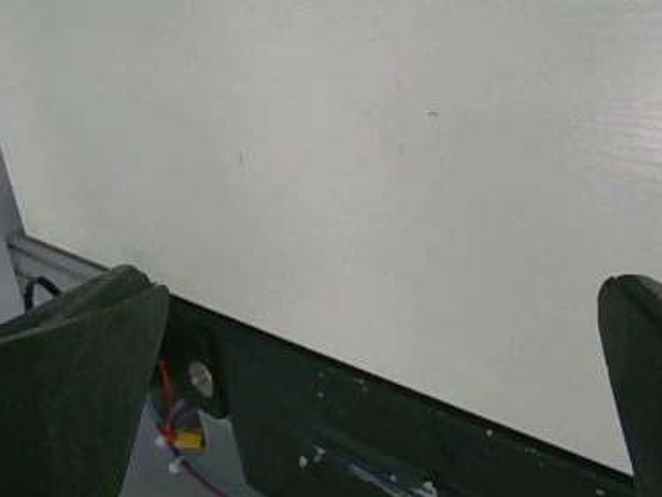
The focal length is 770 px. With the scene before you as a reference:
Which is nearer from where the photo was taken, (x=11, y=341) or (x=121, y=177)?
(x=11, y=341)

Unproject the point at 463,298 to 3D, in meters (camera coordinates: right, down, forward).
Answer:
(0.060, 0.022, 0.342)

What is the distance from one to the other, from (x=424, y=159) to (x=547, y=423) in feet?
0.41

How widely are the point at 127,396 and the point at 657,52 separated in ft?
0.62

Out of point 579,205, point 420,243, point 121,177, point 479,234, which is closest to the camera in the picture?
point 579,205

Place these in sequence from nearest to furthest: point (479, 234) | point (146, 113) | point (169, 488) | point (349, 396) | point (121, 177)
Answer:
point (479, 234)
point (349, 396)
point (146, 113)
point (121, 177)
point (169, 488)

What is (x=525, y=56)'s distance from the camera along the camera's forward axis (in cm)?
26.9

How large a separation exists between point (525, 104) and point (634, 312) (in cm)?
16.5

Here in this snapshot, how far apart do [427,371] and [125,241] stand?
0.31 m

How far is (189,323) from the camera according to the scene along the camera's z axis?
1.841ft

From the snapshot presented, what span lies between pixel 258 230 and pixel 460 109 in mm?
183

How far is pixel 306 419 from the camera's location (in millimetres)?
486

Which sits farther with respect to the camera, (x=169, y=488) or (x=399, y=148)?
(x=169, y=488)

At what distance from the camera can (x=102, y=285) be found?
13.1cm

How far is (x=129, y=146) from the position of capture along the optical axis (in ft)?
1.79

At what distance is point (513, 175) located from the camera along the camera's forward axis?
0.29 m

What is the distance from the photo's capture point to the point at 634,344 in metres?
0.13

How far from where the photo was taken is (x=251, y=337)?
50.1cm

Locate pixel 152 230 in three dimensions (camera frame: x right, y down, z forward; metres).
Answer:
(-0.127, -0.014, 0.566)

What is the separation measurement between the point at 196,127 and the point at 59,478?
1.220 ft

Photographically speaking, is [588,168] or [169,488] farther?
[169,488]

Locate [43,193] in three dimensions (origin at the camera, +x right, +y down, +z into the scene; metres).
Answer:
(-0.259, -0.051, 0.715)

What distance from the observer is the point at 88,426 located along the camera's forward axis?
0.395 feet
